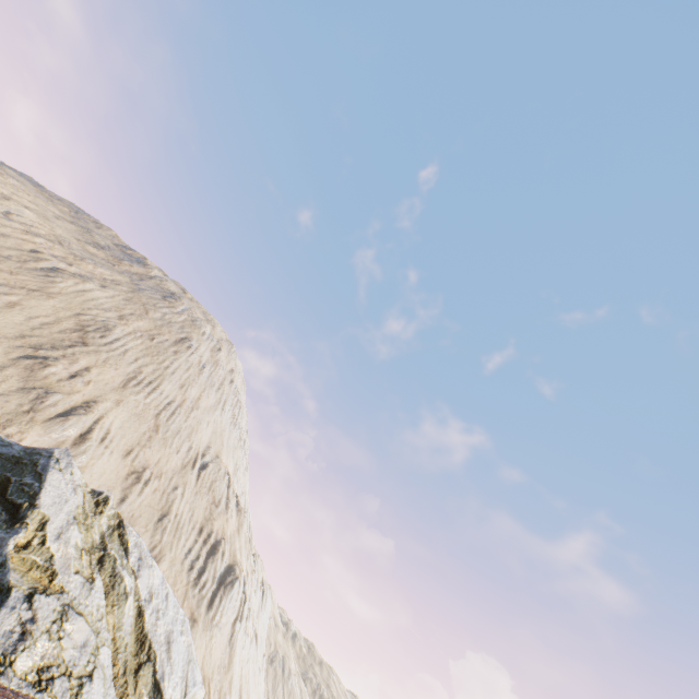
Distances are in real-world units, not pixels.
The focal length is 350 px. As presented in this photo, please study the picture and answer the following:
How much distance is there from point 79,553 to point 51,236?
50.7 metres

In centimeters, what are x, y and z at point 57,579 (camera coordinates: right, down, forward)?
(-943, 742, 1128)

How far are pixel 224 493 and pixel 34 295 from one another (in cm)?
3378

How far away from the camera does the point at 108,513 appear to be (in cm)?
1537

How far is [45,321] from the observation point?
35.2 m

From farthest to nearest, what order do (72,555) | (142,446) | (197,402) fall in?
(197,402)
(142,446)
(72,555)

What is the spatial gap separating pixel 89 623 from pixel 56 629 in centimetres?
134

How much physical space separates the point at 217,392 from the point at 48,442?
38.8m

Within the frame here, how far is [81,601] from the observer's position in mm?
11656

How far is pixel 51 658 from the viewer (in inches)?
386

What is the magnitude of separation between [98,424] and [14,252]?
21562 millimetres

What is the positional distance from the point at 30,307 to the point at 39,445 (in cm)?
1587

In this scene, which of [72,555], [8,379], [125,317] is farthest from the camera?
[125,317]

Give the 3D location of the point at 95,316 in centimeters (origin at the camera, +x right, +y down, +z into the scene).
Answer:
(-3092, -406, 4256)

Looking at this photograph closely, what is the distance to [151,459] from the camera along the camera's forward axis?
39312mm

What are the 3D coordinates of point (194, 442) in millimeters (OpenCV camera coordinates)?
(-22344, 13501, 50531)

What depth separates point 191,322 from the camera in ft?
221

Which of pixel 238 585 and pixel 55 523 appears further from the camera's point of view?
pixel 238 585

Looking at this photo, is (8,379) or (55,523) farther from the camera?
(8,379)

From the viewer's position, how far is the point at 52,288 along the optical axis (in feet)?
126

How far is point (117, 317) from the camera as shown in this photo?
153ft

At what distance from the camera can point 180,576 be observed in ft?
111

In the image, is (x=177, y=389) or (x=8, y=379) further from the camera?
(x=177, y=389)
